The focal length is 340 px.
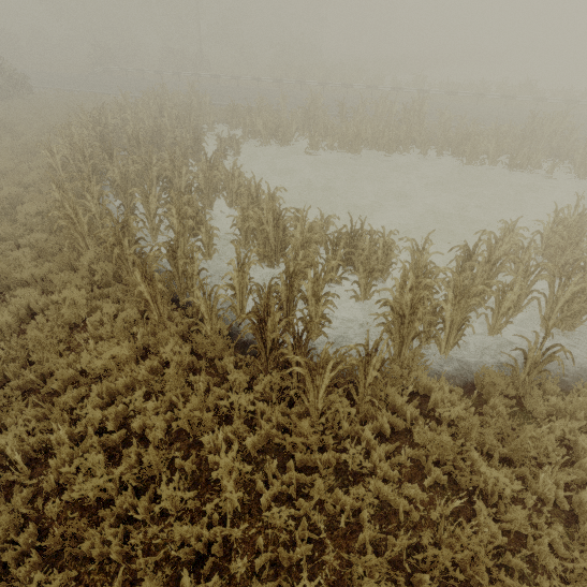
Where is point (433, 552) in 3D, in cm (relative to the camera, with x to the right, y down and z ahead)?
(151, 278, 364)

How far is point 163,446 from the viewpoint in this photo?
16.8ft

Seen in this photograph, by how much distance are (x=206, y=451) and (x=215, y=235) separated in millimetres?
5325

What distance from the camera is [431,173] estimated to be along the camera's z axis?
16.0 meters

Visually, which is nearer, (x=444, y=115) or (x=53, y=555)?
(x=53, y=555)

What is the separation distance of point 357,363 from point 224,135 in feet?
63.8

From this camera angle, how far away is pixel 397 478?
475cm

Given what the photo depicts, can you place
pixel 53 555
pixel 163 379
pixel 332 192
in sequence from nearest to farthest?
pixel 53 555 < pixel 163 379 < pixel 332 192

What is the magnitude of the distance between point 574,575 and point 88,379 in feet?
23.9

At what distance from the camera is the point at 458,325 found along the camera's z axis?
20.2 feet

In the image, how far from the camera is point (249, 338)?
6986mm

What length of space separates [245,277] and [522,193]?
13.6 metres

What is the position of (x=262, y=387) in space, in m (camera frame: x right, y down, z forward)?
(-0.48, 1.49, 5.50)

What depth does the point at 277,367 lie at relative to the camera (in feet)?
18.3

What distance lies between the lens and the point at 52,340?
6.28 meters

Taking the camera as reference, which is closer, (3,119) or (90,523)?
(90,523)

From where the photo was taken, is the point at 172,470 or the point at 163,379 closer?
the point at 172,470

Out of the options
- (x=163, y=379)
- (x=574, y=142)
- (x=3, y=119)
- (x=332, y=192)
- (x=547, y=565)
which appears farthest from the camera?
(x=3, y=119)

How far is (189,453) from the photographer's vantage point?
202 inches

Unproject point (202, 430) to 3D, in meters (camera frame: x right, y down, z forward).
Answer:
(-1.32, 2.01, 5.15)

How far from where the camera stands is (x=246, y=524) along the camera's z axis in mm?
4170
